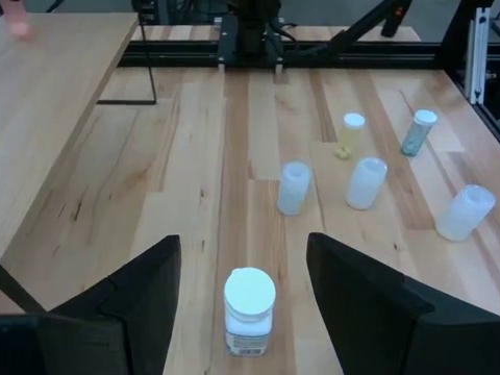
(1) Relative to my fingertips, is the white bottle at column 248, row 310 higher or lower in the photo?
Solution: Lower
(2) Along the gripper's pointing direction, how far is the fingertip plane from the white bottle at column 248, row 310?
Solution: About 106 millimetres
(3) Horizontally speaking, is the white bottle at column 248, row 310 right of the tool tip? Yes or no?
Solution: Yes
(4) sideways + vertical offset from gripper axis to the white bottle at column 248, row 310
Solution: 16 millimetres right, 111 millimetres down
